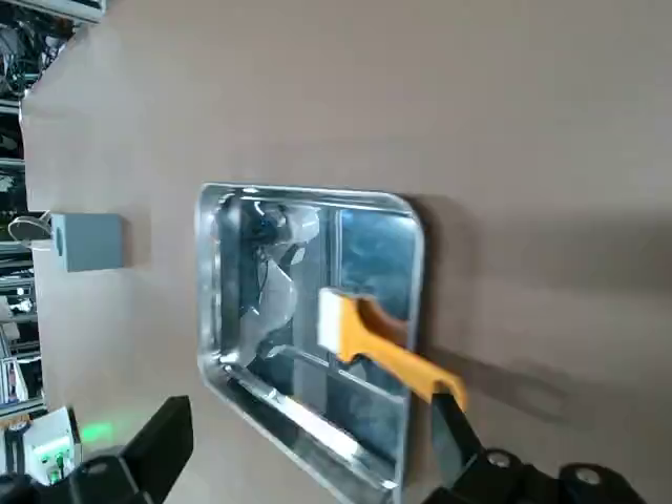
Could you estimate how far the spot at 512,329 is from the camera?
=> around 20.1cm
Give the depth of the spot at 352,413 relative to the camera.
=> around 29.1cm
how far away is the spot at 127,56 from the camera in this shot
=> around 59.2cm
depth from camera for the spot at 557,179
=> around 18.1cm
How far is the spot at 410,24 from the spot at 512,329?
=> around 17.8cm
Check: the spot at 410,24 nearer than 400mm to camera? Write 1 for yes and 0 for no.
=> 1
